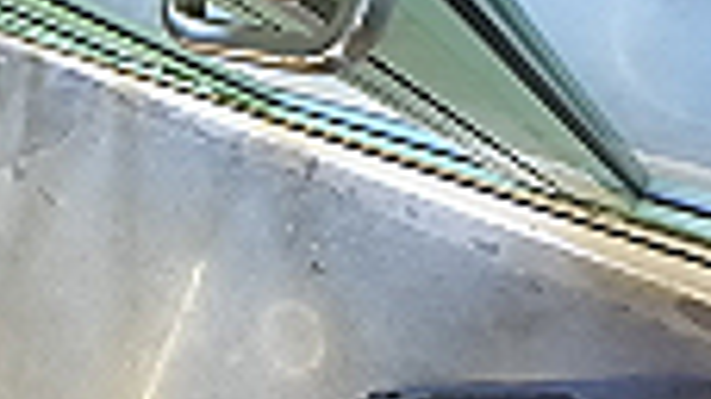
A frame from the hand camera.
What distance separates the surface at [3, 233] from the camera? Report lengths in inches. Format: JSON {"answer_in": 99.1}
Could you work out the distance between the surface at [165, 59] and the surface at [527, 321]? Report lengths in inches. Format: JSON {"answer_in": 38.3}
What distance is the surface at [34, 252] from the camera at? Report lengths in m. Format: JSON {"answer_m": 2.327}
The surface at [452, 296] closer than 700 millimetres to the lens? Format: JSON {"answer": false}
